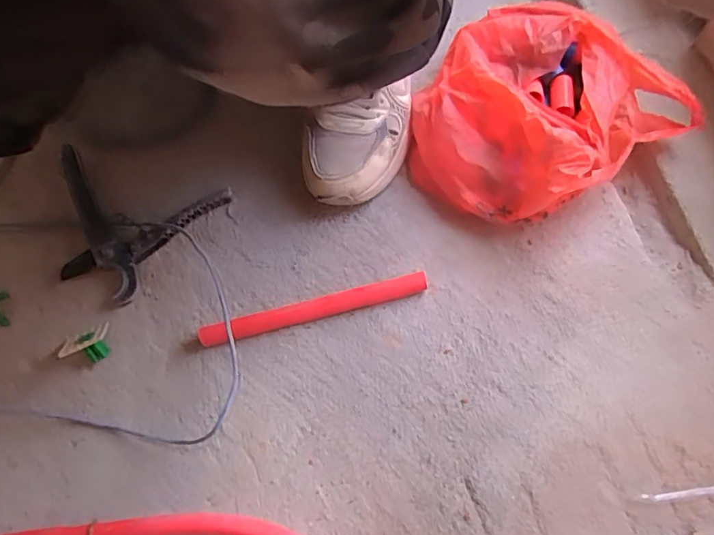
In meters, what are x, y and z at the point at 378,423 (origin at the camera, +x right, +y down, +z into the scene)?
(0.022, 0.155, 0.479)

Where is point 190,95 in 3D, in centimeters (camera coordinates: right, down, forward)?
(-20.1, -20.9, 64.1)

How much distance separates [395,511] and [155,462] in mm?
232

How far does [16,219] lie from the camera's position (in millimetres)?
575

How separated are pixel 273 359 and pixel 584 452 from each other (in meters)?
0.322

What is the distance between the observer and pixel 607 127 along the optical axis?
0.519 meters

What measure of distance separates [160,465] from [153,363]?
0.100 metres

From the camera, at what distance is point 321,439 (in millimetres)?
477

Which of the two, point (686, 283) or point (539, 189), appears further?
point (686, 283)

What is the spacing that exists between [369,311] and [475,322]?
0.369 ft

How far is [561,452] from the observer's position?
1.499 feet

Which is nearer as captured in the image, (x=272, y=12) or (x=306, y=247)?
(x=272, y=12)

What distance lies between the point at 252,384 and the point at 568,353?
1.058ft

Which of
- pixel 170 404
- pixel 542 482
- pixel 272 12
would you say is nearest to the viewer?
pixel 272 12

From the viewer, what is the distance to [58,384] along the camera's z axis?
0.511 metres

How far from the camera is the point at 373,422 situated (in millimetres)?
480

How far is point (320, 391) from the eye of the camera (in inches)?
19.40

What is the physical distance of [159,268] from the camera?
546mm

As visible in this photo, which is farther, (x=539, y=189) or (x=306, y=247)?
(x=306, y=247)

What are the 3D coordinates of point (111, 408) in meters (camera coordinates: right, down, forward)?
(-0.238, 0.139, 0.498)

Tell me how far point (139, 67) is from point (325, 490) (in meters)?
0.534

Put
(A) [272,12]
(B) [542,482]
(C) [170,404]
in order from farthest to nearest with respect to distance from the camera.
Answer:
(C) [170,404] > (B) [542,482] > (A) [272,12]

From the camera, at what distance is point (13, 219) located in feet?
1.886
